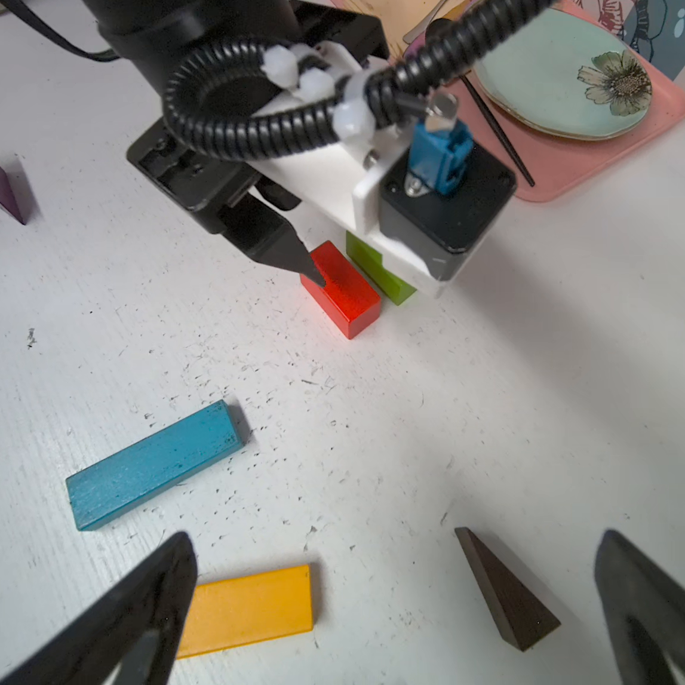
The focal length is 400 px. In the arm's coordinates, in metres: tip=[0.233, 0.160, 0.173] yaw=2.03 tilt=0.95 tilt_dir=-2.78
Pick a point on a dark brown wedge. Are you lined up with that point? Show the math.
Dark brown wedge: at (503, 587)
Where the gripper would land if it went straight down: (360, 550)
Offset right in the image ≈ 0.076 m
Offset up in the image ≈ -0.015 m
Image right, in the arm's axes = (cos(yaw), sin(yaw)) = (cos(2.03), sin(2.03)) = (-0.443, 0.896)
Image up, in the arm's axes = (-sin(yaw), cos(yaw)) = (-0.896, -0.443)
Move = offset right × image right + offset up × image up = 0.076 × (-0.443, 0.896) + (-0.015) × (-0.896, -0.443) = (-0.020, 0.075) m
Goal = tip + move = (0.233, 0.160) + (-0.020, 0.075) = (0.213, 0.235) m
Length of the move = √((-0.020)² + 0.075²) = 0.078 m
Lined up (within 0.02 m)? 0.078 ≥ 0.02, so no
